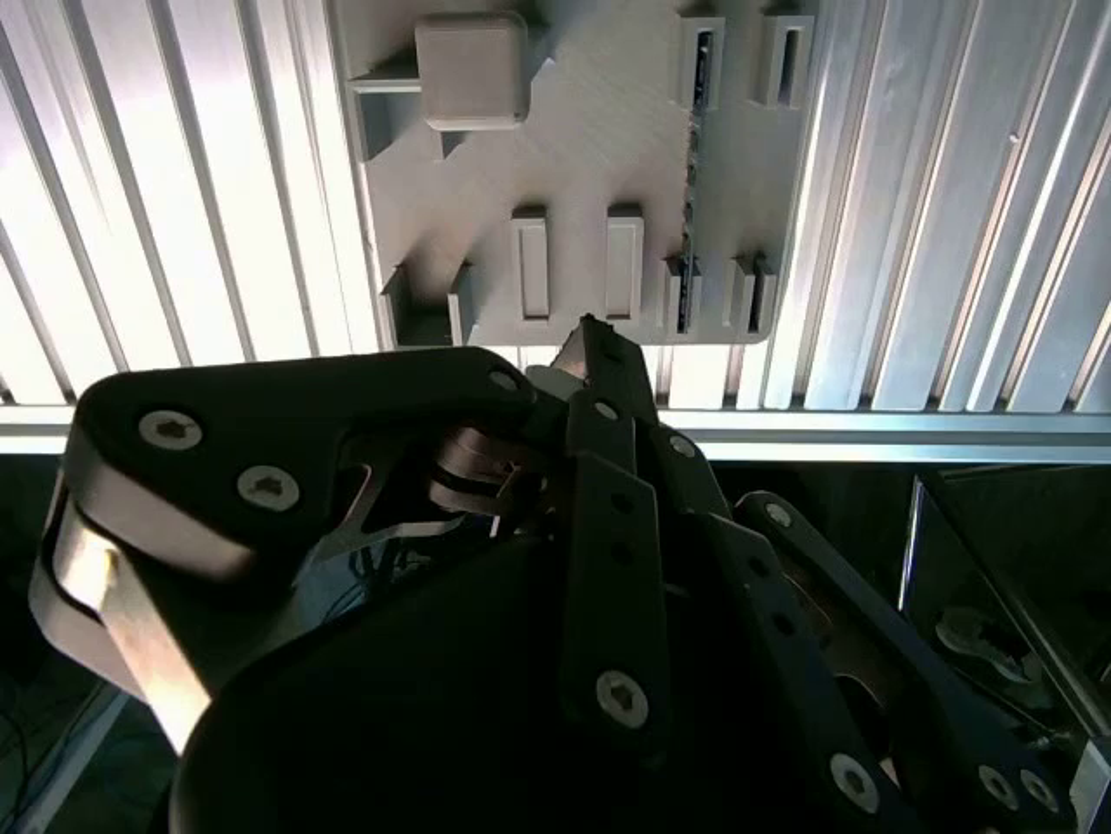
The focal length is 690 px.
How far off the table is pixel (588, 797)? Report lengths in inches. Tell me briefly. Pixel (588, 797) is 12.3 inches above the table.
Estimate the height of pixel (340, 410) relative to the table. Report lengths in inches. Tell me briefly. Measured up from the table, pixel (340, 410) is at 10.6 inches.
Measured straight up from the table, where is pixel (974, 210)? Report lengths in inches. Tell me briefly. Measured up from the table, pixel (974, 210) is at 0.0 inches.
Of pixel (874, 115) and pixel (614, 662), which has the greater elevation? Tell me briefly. Of pixel (874, 115) and pixel (614, 662), pixel (614, 662) is higher.
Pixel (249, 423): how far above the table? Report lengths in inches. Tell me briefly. Pixel (249, 423) is 11.0 inches above the table.
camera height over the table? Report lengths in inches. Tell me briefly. The lens's height over the table is 13.7 inches.
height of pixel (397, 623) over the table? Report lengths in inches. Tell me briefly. Relative to the table, the height of pixel (397, 623) is 11.7 inches.
